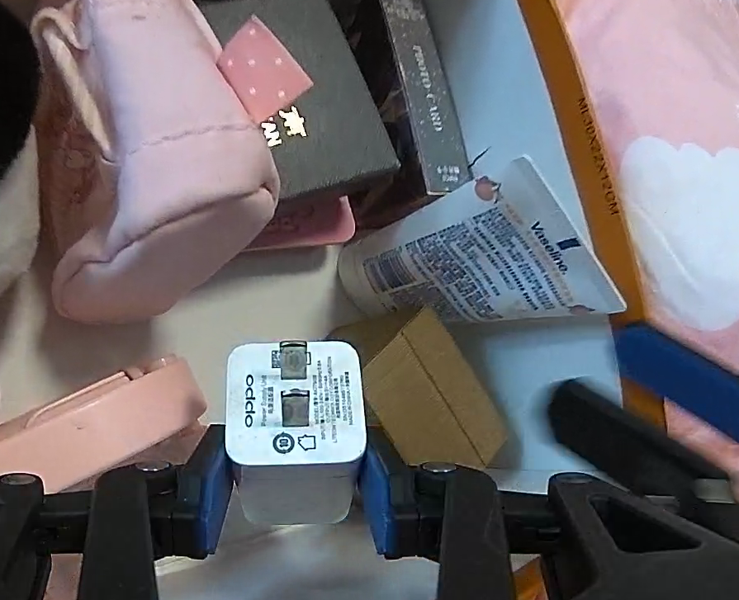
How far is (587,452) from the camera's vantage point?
136mm

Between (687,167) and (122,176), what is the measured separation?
317 millimetres

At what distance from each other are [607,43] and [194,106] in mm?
346

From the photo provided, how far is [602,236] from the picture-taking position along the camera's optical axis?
19.7 cm

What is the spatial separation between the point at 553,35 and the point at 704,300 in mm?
184

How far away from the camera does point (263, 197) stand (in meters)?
0.136

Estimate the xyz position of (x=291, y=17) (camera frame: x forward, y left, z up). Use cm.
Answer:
(19.4, 2.5, 9.7)

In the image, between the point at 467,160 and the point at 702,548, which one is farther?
the point at 467,160

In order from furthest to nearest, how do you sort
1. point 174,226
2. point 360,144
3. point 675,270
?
point 675,270, point 360,144, point 174,226

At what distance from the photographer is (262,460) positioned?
12.5 centimetres

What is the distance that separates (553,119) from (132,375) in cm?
16.3

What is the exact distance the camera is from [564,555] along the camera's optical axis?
0.273ft

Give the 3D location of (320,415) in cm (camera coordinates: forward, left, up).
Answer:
(13.3, 1.0, -2.5)

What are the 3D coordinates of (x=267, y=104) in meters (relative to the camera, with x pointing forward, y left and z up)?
(0.135, 0.023, 0.045)

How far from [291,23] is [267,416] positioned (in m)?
0.135

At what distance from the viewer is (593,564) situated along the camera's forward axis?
0.071 metres

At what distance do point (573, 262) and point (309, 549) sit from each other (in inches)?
5.53

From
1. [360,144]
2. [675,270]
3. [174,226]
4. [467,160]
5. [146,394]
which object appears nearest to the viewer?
[174,226]

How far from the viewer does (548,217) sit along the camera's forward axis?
0.579 feet

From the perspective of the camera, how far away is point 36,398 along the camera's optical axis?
17.1 centimetres

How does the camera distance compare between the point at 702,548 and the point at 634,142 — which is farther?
the point at 634,142

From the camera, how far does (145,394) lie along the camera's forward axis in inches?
6.39

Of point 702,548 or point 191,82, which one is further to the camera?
point 191,82
